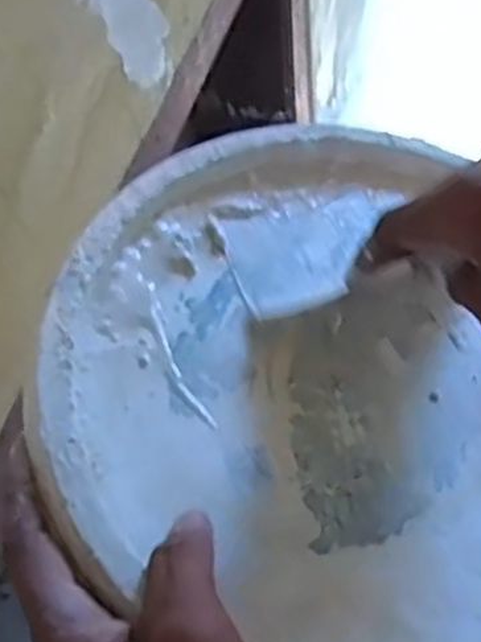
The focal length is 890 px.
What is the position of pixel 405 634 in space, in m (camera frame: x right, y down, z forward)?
(0.063, 0.120, 0.340)

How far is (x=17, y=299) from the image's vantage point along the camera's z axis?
42.1 cm

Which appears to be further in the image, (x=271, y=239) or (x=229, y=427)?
(x=271, y=239)

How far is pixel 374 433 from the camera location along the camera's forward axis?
38.6cm

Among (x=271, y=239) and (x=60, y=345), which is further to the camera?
(x=271, y=239)

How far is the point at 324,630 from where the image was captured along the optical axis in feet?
1.109

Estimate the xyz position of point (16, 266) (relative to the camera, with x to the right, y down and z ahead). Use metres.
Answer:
(-0.099, -0.025, 0.416)

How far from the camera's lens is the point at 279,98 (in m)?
0.876

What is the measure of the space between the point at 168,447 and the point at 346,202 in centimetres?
16.6

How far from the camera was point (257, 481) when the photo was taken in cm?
36.8

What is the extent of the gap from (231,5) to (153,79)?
0.143m

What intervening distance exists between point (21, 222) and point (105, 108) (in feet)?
0.296

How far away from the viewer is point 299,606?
1.125ft

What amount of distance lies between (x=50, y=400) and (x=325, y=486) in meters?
0.115

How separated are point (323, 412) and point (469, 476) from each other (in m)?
0.069

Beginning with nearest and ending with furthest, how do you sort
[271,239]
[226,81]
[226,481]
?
[226,481]
[271,239]
[226,81]

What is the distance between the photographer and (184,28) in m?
0.538

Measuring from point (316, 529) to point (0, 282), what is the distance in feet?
0.576

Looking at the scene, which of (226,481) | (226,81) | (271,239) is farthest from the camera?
(226,81)

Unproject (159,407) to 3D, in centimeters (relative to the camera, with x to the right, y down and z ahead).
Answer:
(-3.3, 3.6, 38.0)

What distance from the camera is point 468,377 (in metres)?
0.407

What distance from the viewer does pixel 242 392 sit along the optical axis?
0.390 m
